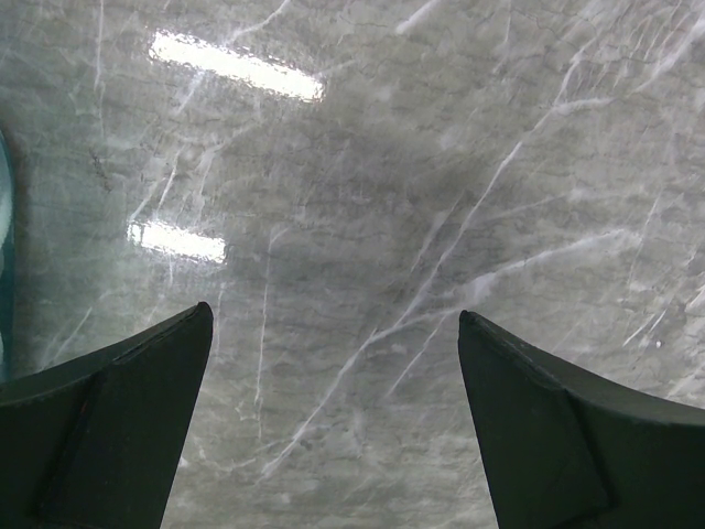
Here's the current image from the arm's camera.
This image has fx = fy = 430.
**Question:** I'm trying to tell which is farther from the camera, the spot at (x=568, y=277) or the spot at (x=248, y=38).
**Answer:** the spot at (x=568, y=277)

**Question:** Which lies at a shorter distance from the camera: the spot at (x=31, y=131) or the spot at (x=618, y=152)?
**Answer:** the spot at (x=31, y=131)

**Question:** In this picture, how far from the camera is the spot at (x=237, y=277)? (Unit: centimeters) A rough figure will do.
**Answer:** approx. 21cm

